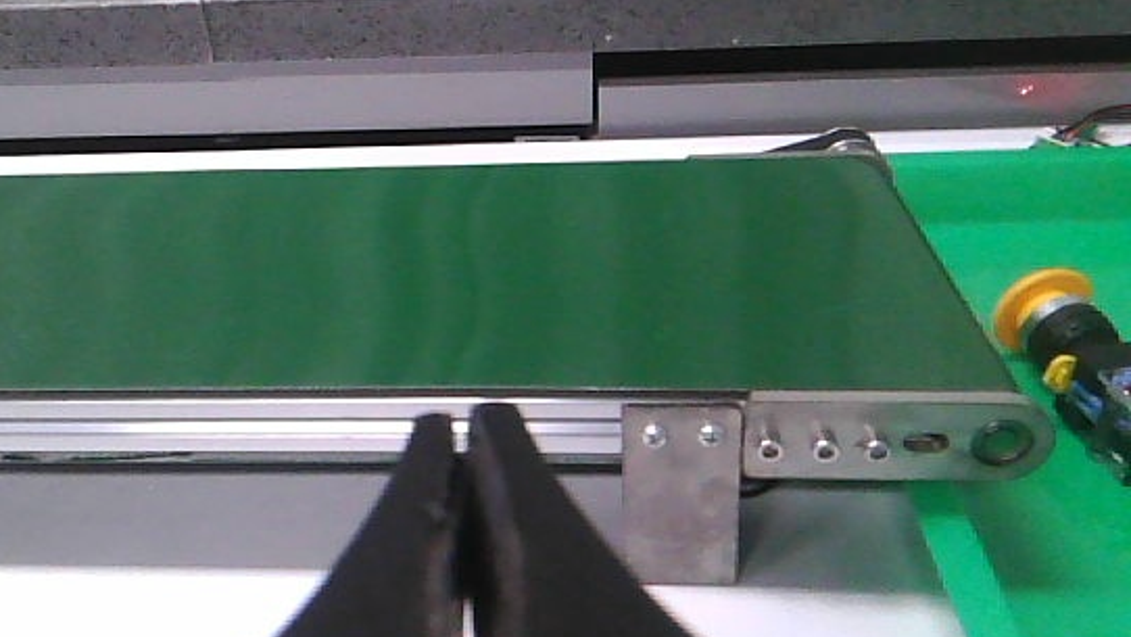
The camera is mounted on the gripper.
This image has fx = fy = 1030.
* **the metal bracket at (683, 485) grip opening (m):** 0.034
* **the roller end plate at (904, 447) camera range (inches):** 11.3
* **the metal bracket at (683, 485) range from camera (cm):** 30.1
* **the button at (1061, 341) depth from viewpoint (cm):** 36.7
